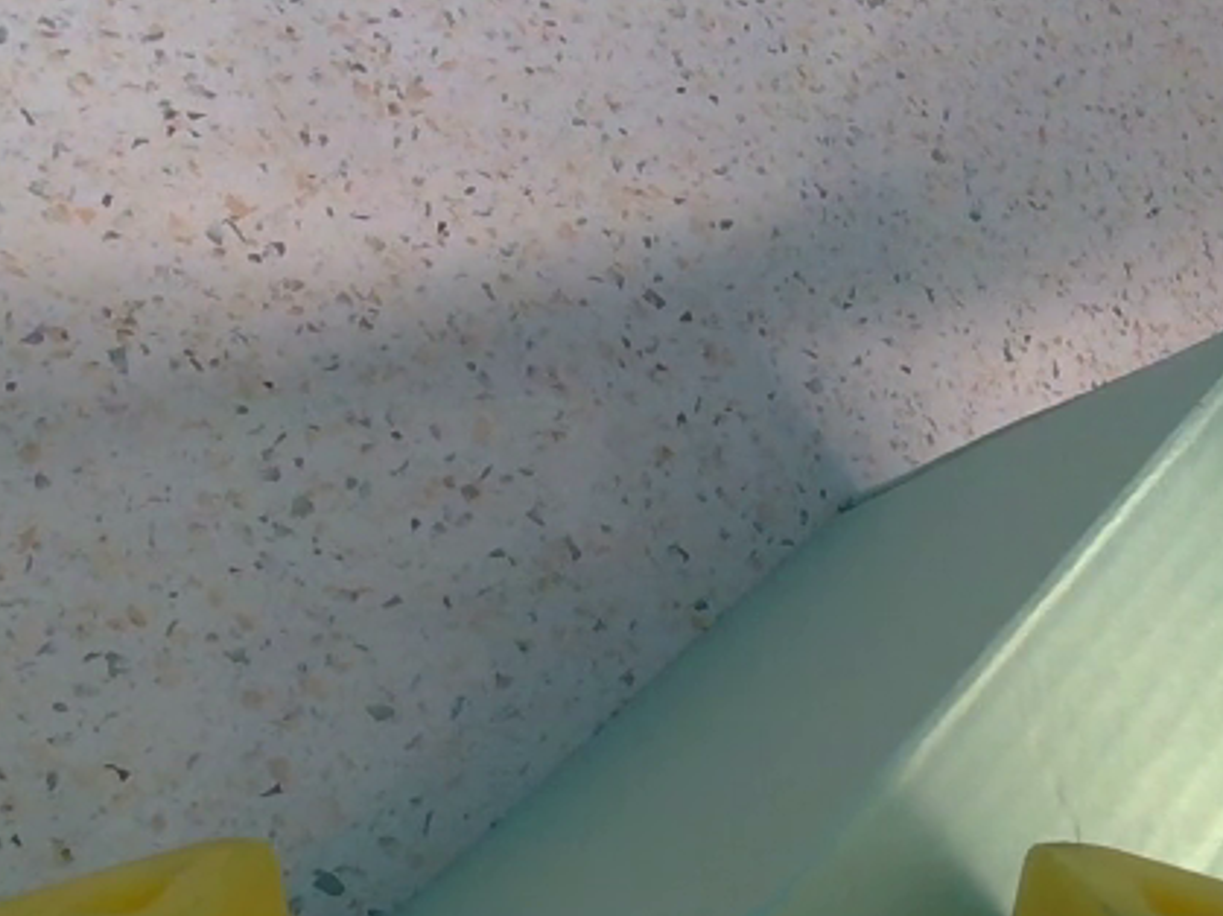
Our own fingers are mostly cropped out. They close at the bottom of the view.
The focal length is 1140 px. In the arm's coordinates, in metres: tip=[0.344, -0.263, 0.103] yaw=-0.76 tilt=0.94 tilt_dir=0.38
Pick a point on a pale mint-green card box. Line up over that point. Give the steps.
Pale mint-green card box: pixel (1192, 619)
Spot straight below the gripper: (342, 899)
Offset right in the picture ≈ 0.058 m
Offset up in the picture ≈ 0.028 m
Picture right, in the arm's axes = (cos(yaw), sin(yaw)) = (cos(-0.76), sin(-0.76)) = (0.725, -0.689)
Picture up, in the arm's axes = (-sin(yaw), cos(yaw)) = (0.689, 0.725)
Move = offset right × picture right + offset up × picture up = 0.058 × (0.725, -0.689) + 0.028 × (0.689, 0.725) = (0.061, -0.020) m
Target = tip + move = (0.344, -0.263) + (0.061, -0.020) = (0.405, -0.283) m
Distance to move = √(0.061² + (-0.020)²) = 0.064 m
Lined up before the move (within 0.02 m)? 0.064 ≥ 0.02, so no
